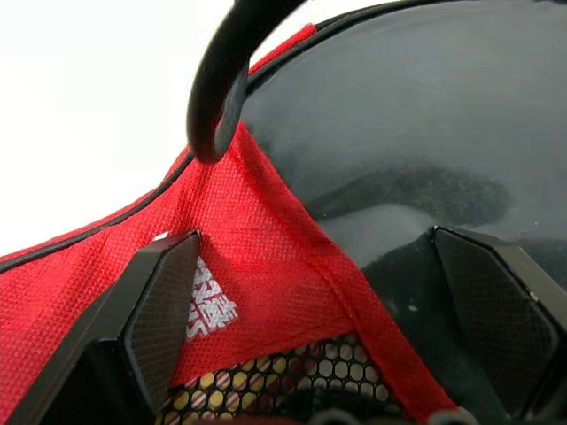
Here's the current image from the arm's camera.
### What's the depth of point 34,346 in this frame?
8.5 centimeters.

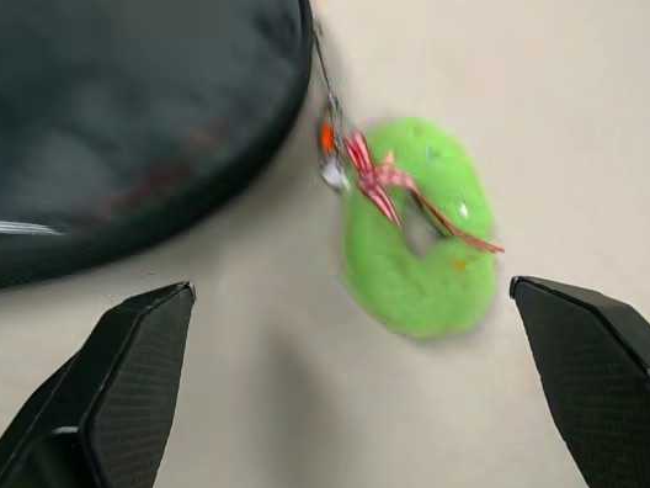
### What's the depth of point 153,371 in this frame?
7.6 centimeters.

